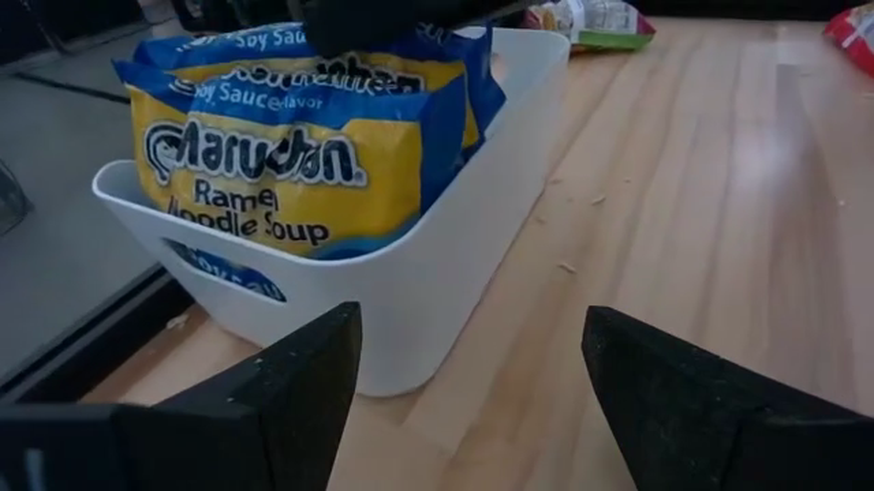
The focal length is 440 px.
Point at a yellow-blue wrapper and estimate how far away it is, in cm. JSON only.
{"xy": [305, 164], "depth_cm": 13.0}
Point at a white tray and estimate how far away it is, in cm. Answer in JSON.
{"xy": [417, 281], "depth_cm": 14.0}
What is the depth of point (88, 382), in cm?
19.0
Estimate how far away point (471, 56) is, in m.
0.15
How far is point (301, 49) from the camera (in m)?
0.15
